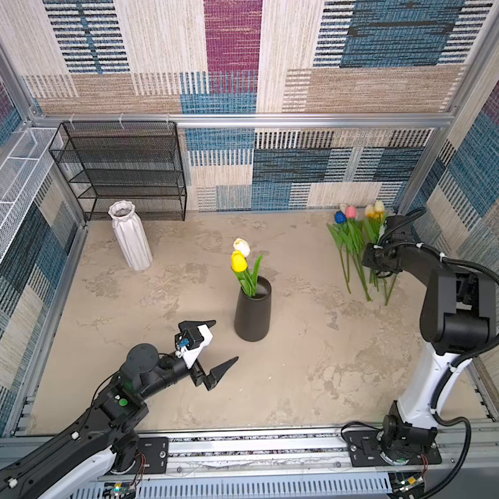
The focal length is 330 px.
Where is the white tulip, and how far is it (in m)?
(251, 280), 0.782 m
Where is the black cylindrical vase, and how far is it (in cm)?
(251, 318), 91.3 cm
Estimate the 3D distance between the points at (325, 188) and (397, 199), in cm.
28.8
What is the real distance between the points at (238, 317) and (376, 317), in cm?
41.3
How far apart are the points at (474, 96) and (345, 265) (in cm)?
58.2
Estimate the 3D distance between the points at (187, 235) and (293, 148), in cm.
46.1
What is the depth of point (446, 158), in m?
1.03
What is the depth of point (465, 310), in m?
0.56
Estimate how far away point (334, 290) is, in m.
1.03
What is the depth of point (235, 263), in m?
0.71
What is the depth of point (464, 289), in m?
0.58
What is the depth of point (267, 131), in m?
1.04
